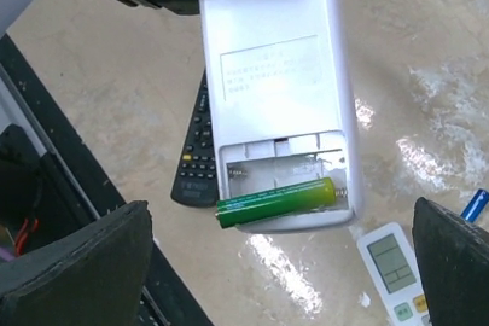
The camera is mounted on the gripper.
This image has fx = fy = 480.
The estimated depth of the green battery from the camera is 7in.
The along-axis distance from the fingertips to the remote control works out to 2in.
